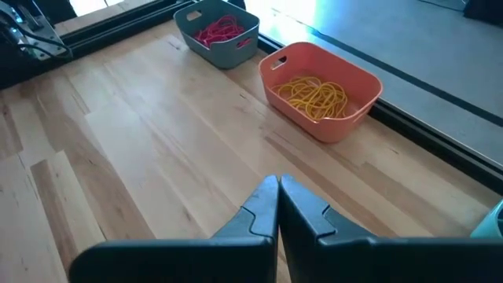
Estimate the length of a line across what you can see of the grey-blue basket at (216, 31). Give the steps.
Actual size ≈ 13.2 cm
Edges: (189, 47), (254, 15)
Size in the image = sqrt((254 - 189)^2 + (47 - 15)^2) = 72 px
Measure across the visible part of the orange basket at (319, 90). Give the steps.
Actual size ≈ 11.3 cm
Edges: (291, 119), (336, 56)
Size in the image = sqrt((336 - 291)^2 + (119 - 56)^2) = 77 px
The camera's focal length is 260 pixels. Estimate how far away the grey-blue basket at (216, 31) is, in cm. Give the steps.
Depth = focal length * actual size / size in the image = 260 * 13.2 / 72 = 47.7 cm
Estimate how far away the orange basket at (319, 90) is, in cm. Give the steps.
Depth = focal length * actual size / size in the image = 260 * 11.3 / 77 = 38.2 cm
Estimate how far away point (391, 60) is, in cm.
179.5
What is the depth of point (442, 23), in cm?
204.8
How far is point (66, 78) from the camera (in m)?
0.46
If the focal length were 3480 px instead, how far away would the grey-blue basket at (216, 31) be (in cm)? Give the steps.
Depth = focal length * actual size / size in the image = 3480 * 13.2 / 72 = 638.0 cm
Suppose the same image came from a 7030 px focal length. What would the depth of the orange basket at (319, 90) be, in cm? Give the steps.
Depth = focal length * actual size / size in the image = 7030 * 11.3 / 77 = 1031.7 cm
